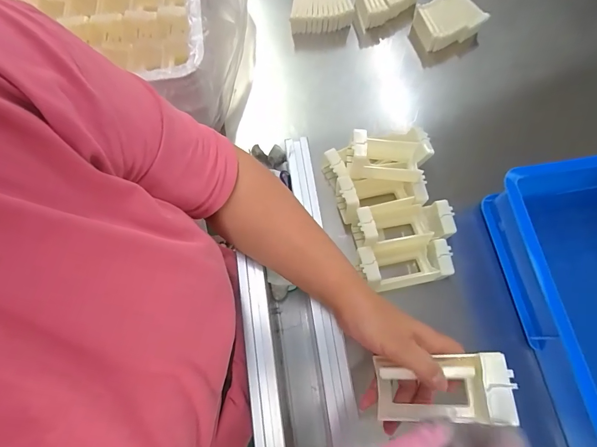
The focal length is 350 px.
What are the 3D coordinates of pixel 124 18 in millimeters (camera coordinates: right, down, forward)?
(-271, -318, 545)

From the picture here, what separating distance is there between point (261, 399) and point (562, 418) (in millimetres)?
408

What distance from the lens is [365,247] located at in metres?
0.456

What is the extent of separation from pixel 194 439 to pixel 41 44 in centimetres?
25.7

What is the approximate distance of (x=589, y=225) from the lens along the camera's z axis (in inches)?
21.15

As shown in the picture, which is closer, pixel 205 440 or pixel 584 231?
pixel 205 440

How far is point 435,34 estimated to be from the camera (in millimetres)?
601

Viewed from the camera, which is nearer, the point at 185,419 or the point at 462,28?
the point at 185,419

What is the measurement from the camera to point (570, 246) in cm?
54.3

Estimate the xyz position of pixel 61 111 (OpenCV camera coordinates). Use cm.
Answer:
(-12.0, -5.7, 17.8)

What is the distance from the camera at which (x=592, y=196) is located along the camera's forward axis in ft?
1.778

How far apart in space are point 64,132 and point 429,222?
1.536 ft

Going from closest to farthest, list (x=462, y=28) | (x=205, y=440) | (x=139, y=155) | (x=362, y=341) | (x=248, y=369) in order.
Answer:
(x=139, y=155)
(x=205, y=440)
(x=362, y=341)
(x=248, y=369)
(x=462, y=28)

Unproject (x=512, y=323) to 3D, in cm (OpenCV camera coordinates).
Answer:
(30.1, 14.0, 49.2)

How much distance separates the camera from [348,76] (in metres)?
0.650

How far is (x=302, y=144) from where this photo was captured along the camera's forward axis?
43.8 centimetres

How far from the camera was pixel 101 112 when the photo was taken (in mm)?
201

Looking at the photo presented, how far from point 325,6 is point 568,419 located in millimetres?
743

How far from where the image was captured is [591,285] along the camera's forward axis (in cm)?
52.8

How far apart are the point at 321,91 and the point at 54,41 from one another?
0.510 metres

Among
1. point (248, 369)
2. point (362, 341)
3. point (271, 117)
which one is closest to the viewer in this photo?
point (362, 341)

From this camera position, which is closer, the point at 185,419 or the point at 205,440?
the point at 185,419

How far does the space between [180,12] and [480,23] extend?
507mm
